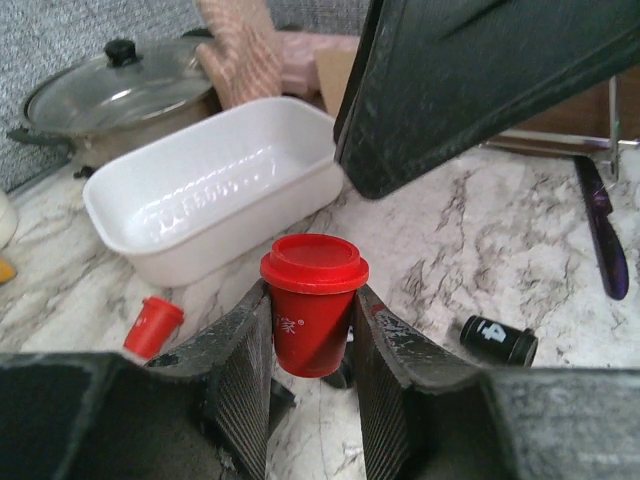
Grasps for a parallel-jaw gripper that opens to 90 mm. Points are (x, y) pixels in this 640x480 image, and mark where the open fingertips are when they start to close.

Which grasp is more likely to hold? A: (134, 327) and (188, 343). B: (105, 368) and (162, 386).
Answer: A

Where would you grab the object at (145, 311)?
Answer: [[126, 330], [190, 347]]

